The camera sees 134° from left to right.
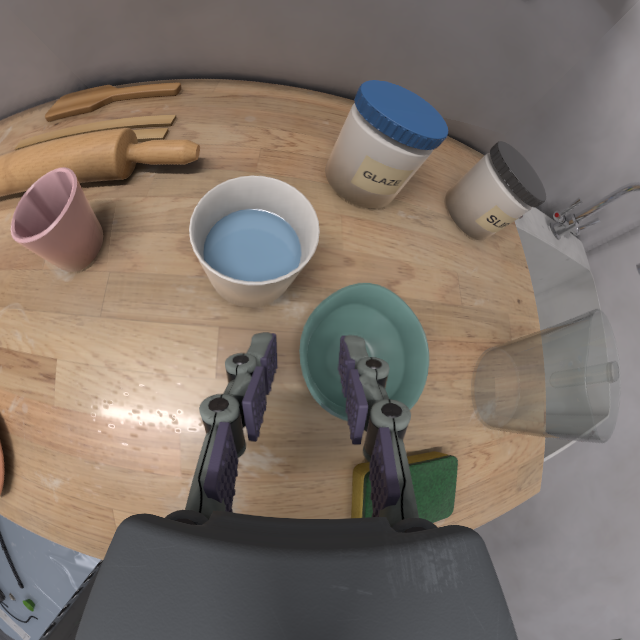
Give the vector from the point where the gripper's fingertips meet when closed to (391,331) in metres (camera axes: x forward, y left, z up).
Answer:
(0.091, -0.068, 0.015)

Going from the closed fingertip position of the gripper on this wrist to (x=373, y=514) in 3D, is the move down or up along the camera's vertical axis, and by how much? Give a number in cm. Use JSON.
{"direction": "down", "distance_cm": 3.7}

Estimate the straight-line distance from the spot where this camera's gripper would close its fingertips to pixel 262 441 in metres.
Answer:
0.10

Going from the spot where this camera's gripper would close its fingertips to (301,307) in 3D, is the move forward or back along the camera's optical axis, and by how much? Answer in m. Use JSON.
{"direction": "forward", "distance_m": 0.097}

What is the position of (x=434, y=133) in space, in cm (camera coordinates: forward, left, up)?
(18.0, -9.7, 15.8)

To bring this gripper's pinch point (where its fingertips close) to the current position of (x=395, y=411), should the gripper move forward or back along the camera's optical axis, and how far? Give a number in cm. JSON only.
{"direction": "back", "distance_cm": 4.6}

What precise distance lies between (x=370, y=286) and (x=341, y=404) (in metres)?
0.09

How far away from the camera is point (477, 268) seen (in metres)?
0.31

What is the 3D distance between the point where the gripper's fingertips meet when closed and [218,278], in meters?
0.08

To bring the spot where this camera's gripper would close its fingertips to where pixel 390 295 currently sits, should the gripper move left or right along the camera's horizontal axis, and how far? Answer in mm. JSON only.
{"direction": "right", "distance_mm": 61}

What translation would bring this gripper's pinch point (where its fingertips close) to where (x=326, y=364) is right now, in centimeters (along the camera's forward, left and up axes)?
(8.5, -1.2, -1.1)

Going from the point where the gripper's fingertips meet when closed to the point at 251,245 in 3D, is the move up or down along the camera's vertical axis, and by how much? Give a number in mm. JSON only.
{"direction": "up", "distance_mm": 82}

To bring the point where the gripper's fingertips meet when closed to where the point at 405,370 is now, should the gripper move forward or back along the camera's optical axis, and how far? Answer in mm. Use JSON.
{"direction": "forward", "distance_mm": 80}

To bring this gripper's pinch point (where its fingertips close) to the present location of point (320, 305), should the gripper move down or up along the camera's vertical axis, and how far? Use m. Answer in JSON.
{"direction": "up", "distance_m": 0.035}

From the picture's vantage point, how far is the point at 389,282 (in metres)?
0.27

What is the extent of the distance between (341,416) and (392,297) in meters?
0.10

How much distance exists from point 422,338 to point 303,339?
96 millimetres

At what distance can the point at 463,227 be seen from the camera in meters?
0.31

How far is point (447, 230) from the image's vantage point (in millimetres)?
312

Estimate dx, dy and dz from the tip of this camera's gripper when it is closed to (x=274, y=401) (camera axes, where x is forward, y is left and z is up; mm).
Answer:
(73, 30, -40)
